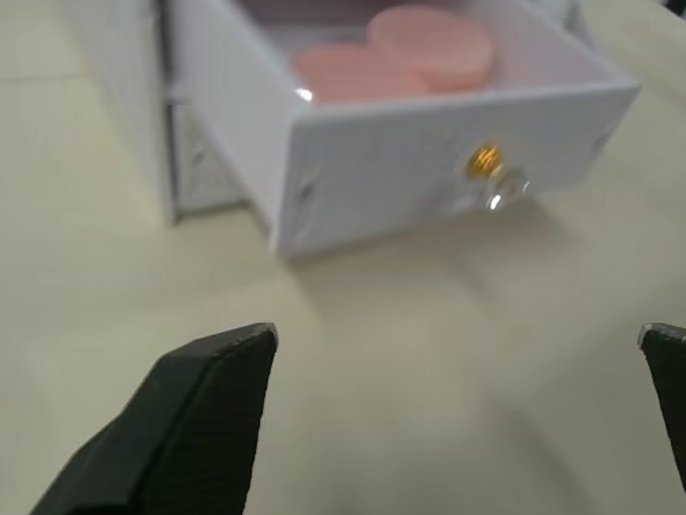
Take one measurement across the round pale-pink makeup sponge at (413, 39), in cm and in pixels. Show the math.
Actual size: about 5.5 cm
Edges: (370, 22), (490, 70)
Size in the image = sqrt((490 - 370)^2 + (70 - 22)^2) = 129 px
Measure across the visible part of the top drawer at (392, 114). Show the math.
Actual size: about 16.5 cm
Edges: (196, 114), (622, 114)
Size in the image = 622 - 196 = 426 px
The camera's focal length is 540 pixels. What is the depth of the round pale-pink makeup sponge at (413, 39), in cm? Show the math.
Distance = focal length * actual size / size in the image = 540 * 5.5 / 129 = 23.0 cm
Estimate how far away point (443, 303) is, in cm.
26.4
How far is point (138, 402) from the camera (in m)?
0.065
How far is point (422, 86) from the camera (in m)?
0.217
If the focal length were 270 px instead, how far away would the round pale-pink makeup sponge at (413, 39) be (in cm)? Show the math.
Distance = focal length * actual size / size in the image = 270 * 5.5 / 129 = 11.5 cm
